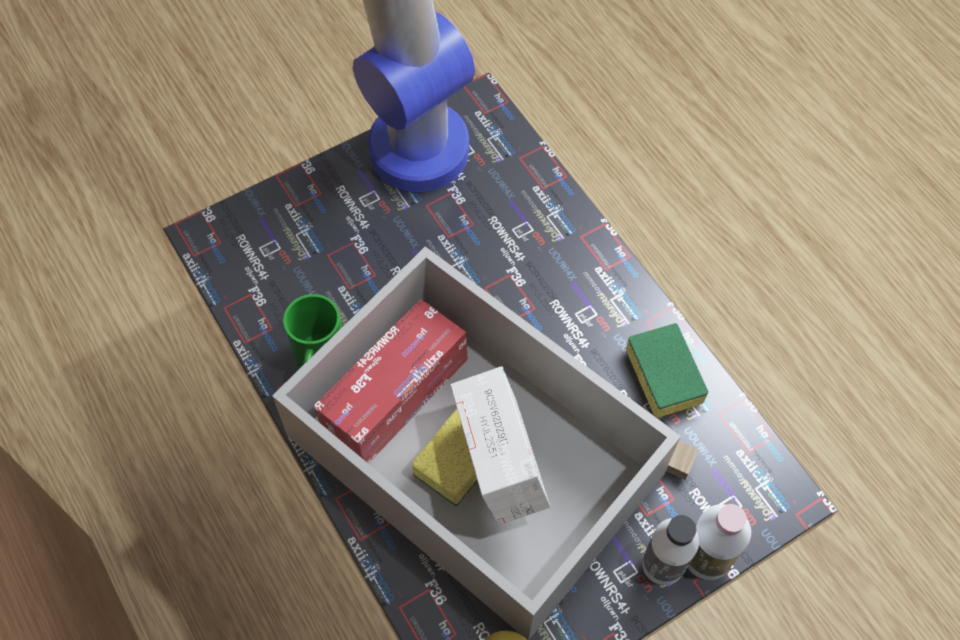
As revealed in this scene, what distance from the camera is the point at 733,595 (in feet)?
6.98

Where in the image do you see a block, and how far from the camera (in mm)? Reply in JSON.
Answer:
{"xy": [682, 460], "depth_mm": 1359}

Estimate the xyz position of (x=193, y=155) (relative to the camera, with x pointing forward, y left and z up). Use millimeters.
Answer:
(2589, 652, 374)

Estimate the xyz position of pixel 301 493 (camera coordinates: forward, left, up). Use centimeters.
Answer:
(221.4, 34.7, -33.8)

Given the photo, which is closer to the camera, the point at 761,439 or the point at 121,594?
the point at 761,439

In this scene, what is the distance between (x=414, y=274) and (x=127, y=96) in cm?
156.3

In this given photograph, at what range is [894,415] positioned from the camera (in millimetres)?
2302

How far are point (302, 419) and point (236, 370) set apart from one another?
3.631 feet

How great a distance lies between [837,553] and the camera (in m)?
2.17

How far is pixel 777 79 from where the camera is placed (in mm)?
2706

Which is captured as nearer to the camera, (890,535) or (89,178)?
(890,535)

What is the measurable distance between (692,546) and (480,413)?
0.27 m

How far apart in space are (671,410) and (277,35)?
1737 millimetres

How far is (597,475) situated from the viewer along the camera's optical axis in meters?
1.37

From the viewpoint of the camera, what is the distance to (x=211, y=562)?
214.9cm

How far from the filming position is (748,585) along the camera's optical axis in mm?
2137

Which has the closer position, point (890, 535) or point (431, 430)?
point (431, 430)

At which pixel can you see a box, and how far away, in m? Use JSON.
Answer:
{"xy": [499, 446], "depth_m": 1.232}

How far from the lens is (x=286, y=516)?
2192 millimetres
